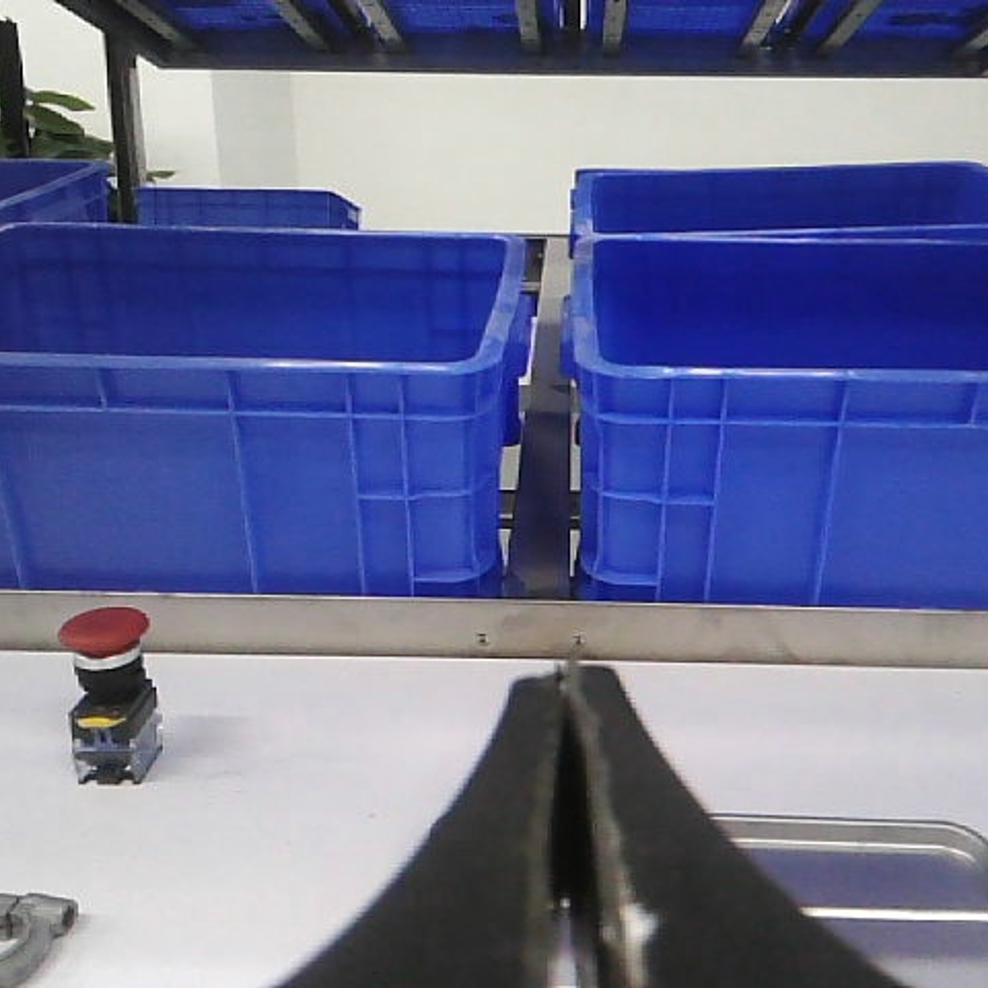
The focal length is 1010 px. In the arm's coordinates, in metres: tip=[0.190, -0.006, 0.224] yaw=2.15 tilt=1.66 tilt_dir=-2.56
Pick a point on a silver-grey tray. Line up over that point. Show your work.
Silver-grey tray: at (927, 900)
Where the gripper would land: below the picture
Gap right in the picture ≈ 0.136 m
Gap up in the picture ≈ 0.239 m
Picture right, in the arm's axes = (cos(yaw), sin(yaw)) = (cos(2.15), sin(2.15)) = (-0.547, 0.837)
Picture up, in the arm's axes = (-sin(yaw), cos(yaw)) = (-0.837, -0.547)
Move = gap right * picture right + gap up * picture up = 0.136 * (-0.547, 0.837) + 0.239 * (-0.837, -0.547) = (-0.274, -0.017) m
New position = tip + move = (0.190, -0.006) + (-0.274, -0.017) = (-0.084, -0.023) m
Distance to move = sqrt((-0.274)^2 + (-0.017)^2) = 0.275 m
Lined up before the move (within 0.02 m)? 0.275 >= 0.02, so no
